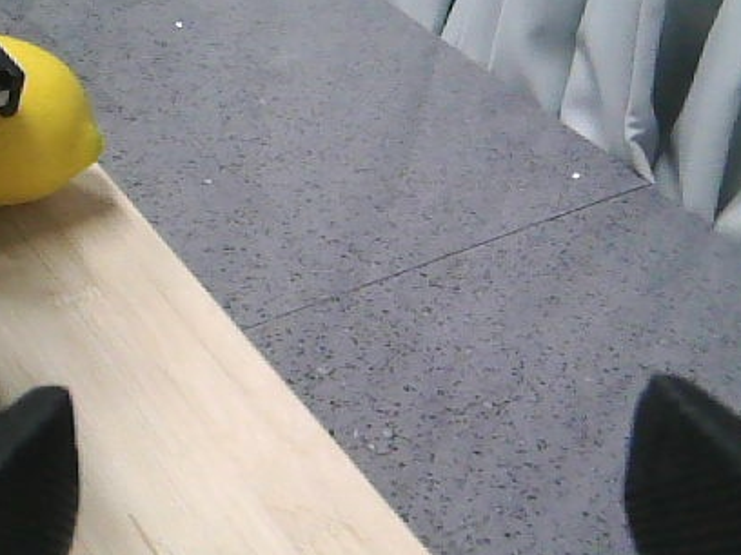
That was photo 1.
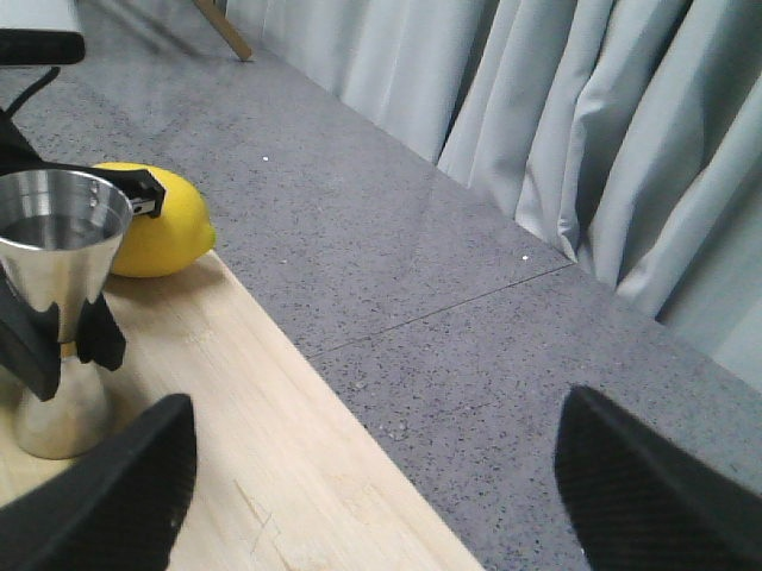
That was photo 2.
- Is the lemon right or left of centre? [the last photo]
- Left.
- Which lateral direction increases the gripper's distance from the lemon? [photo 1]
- Right.
